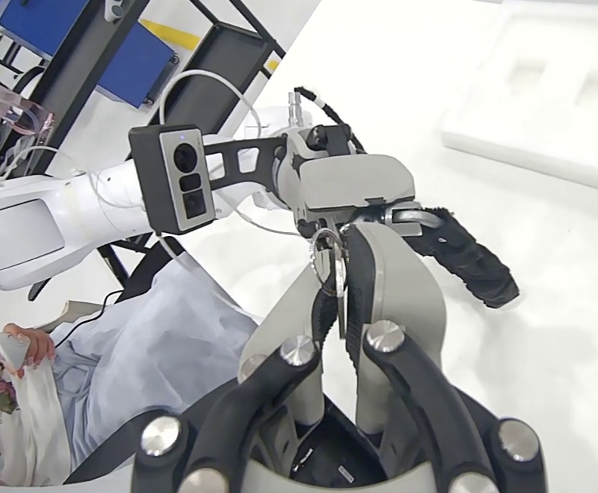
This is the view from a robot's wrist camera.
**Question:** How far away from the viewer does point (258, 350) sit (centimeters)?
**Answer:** Approximately 9.1 centimeters

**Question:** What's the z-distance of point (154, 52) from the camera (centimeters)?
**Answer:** Approximately 207.0 centimeters

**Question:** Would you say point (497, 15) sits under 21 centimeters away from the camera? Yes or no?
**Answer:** No

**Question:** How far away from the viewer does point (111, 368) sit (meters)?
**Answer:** Approximately 0.729 meters

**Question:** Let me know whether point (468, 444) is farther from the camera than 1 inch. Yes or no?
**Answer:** Yes

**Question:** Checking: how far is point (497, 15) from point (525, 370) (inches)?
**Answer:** Approximately 18.0 inches

